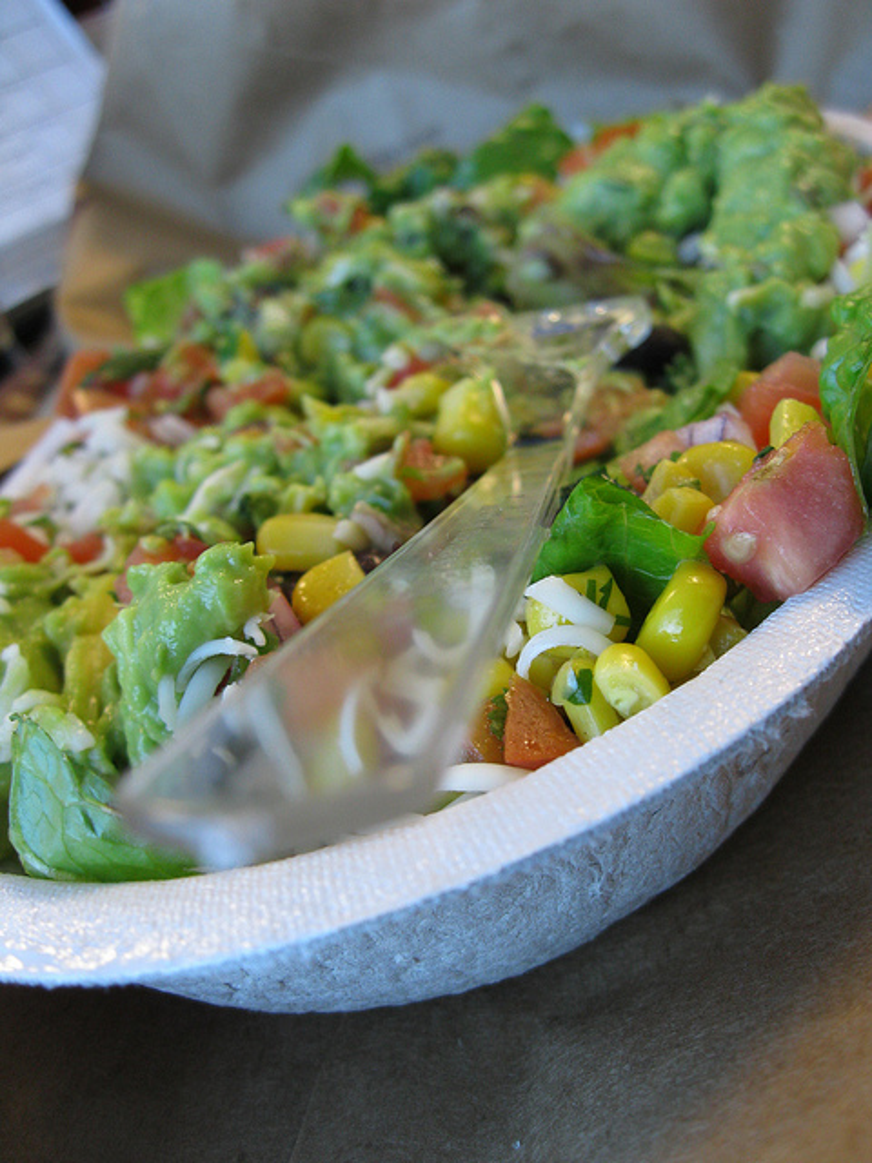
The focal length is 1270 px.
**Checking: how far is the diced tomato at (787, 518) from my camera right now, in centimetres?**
about 13 centimeters

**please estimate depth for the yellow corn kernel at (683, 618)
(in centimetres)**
about 13 centimeters

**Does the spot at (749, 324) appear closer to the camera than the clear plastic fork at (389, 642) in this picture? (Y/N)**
N

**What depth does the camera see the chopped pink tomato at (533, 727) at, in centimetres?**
about 13 centimeters

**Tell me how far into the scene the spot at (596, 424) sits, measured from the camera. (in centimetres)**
about 19 centimeters

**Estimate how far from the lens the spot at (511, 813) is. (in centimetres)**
about 12 centimeters

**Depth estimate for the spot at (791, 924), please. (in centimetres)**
about 15 centimeters

